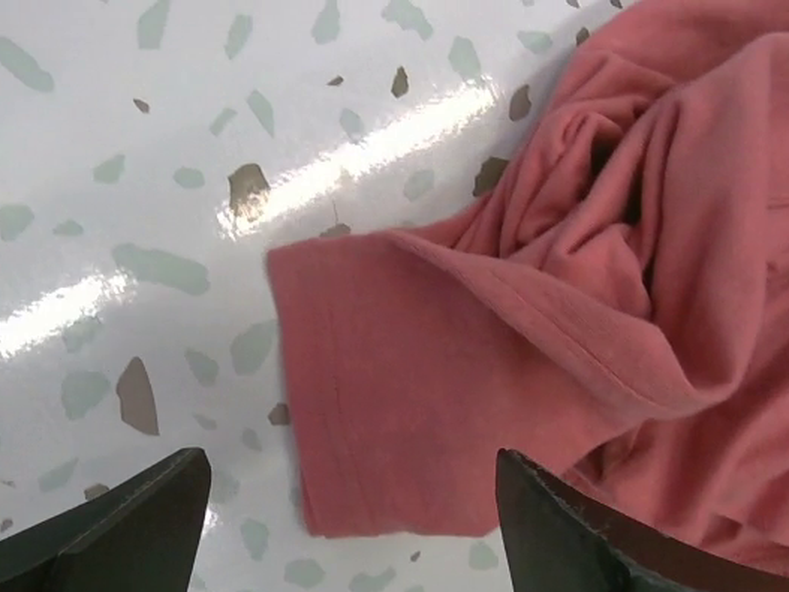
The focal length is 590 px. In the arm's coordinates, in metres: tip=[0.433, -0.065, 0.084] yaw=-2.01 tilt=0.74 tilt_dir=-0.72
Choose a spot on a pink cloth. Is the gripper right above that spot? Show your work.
Pink cloth: at (696, 390)
Going straight down, the gripper lands at: (312, 406)
Gap right in the picture ≈ 0.086 m
Gap up in the picture ≈ 0.018 m
Picture right, in the arm's axes = (cos(yaw), sin(yaw)) = (cos(-2.01), sin(-2.01)) = (-0.425, -0.905)
Picture up, in the arm's axes = (-sin(yaw), cos(yaw)) = (0.905, -0.425)
Move = gap right × picture right + gap up × picture up = 0.086 × (-0.425, -0.905) + 0.018 × (0.905, -0.425) = (-0.020, -0.085) m
New position = tip + move = (0.433, -0.065) + (-0.020, -0.085) = (0.413, -0.150) m
Distance to move = √((-0.020)² + (-0.085)²) = 0.087 m
Lined up (within 0.02 m)? 0.087 ≥ 0.02, so no
